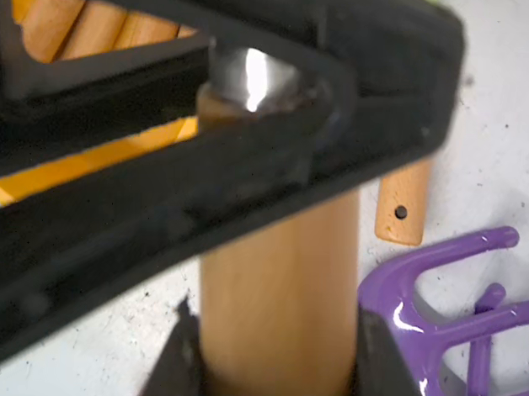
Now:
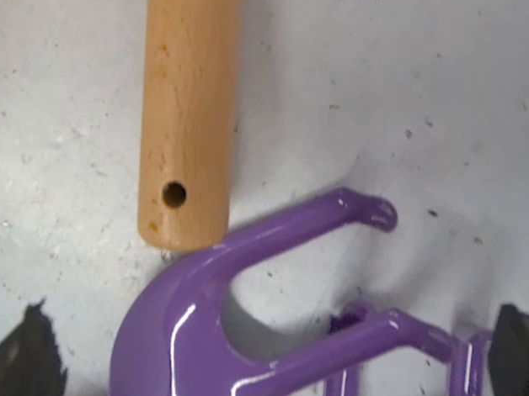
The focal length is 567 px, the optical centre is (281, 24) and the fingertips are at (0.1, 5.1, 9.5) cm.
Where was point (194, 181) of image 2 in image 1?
[411, 206]
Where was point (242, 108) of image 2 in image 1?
[429, 179]
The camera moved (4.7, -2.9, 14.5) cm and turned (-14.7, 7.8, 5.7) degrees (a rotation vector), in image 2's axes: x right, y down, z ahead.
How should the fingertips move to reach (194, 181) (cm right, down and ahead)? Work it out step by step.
In image 1: (411, 206)
Lens distortion: small
Corrected for the turn = (411, 206) rotated by (14.7, -7.8, -5.7) degrees = (337, 43)
Parallax in x = 337 - 194 = 143 px
Pixels from centre = 337 - 281 = 56 px
Depth = (focal length · move right - pixels from centre · move ahead) / parallax = (567 · 4.7 - 56 · 14.5) / 143 = (2664.9 - 812) / 143 = 1852.9 / 143 = 13.0 cm
Right of the camera ≈ -2.0 cm
Down from the camera ≈ 3.3 cm
From the fingertips = (right, down, depth) - fingertips = (-2.0, 3.3, 13.0) - (0.1, 5.1, 9.5) = (-2.1, -1.8, 3.5) cm
Would closing now pinch that exact spot? no
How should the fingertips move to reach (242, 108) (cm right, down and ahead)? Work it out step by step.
In image 1: (429, 179)
Lens distortion: small
Corrected for the turn = (429, 179) rotated by (14.7, -7.8, -5.7) degrees = (352, 17)
Parallax in x = 352 - 242 = 110 px
Pixels from centre = 352 - 281 = 71 px
Depth = (focal length · move right - pixels from centre · move ahead) / parallax = (567 · 4.7 - 71 · 14.5) / 110 = (2664.9 - 1029.5) / 110 = 1635.4 / 110 = 14.9 cm
Right of the camera = (x - centre x) · depth / focal length = (242 - 281) · 14.9 / 567 = -1.0 cm
Down from the camera = (y - centre y) · depth / focal length = (108 - 24) · 14.9 / 567 = 2.2 cm
From the fingertips = (right, down, depth) - fingertips = (-1.0, 2.2, 14.9) - (0.1, 5.1, 9.5) = (-1.1, -2.9, 5.4) cm
Would closing now pinch that exact spot? no
